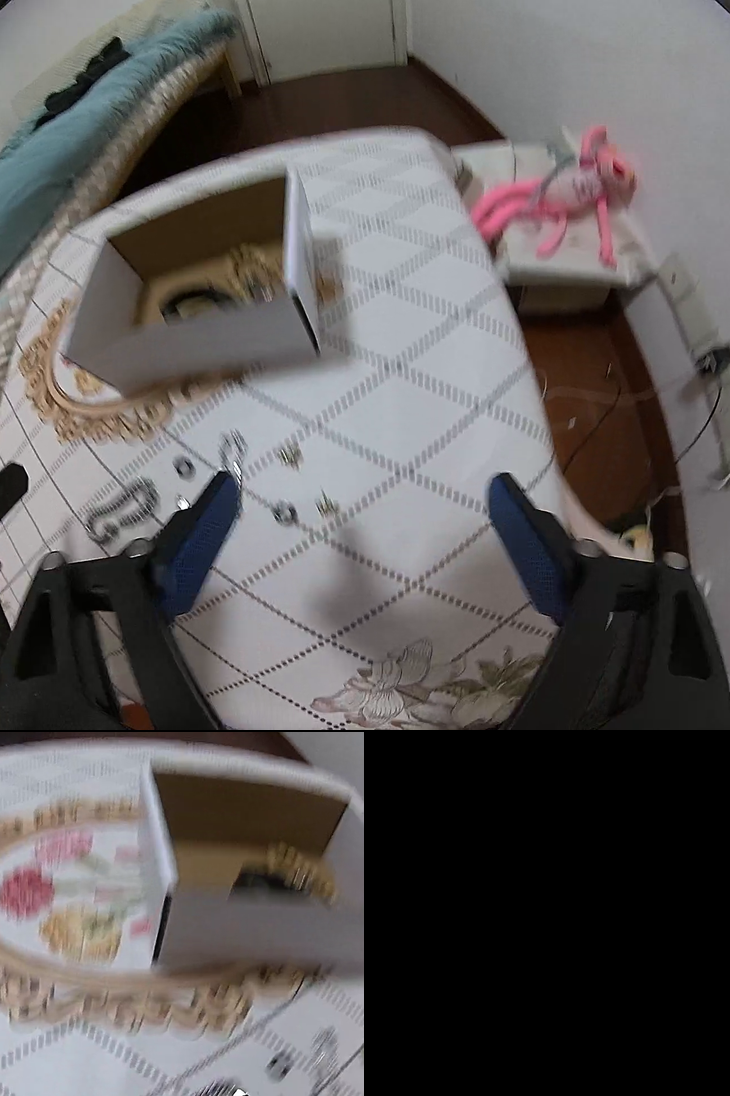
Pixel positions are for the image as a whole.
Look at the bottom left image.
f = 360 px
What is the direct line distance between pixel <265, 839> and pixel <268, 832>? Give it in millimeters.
9 millimeters
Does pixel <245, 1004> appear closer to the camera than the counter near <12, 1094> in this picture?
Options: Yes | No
No
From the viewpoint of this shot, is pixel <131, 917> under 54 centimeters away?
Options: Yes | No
Yes
